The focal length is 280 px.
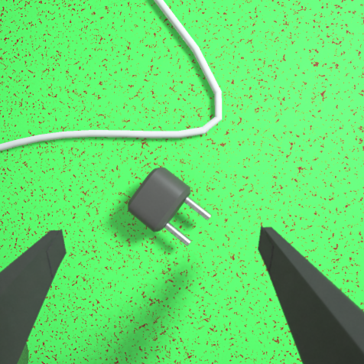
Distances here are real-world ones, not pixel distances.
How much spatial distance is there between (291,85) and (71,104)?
0.14 metres

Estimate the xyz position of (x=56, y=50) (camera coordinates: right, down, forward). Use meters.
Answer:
(-0.083, -0.087, 0.186)

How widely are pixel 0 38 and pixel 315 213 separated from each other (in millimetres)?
236

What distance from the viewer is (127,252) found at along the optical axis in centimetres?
18.0

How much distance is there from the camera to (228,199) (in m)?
0.17

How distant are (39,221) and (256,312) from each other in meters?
0.15

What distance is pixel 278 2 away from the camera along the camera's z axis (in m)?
0.16

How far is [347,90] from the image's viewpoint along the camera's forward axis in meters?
0.15

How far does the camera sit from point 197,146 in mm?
170

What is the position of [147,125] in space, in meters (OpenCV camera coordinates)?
(-0.021, -0.036, 0.176)

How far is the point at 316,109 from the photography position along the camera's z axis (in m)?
0.16

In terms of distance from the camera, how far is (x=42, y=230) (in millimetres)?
191

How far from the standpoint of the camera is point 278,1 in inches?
6.30

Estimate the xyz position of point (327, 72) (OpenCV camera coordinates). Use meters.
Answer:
(0.082, -0.062, 0.156)

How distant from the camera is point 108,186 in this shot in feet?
0.59

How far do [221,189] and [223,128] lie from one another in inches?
1.43

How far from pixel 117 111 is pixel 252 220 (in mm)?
108
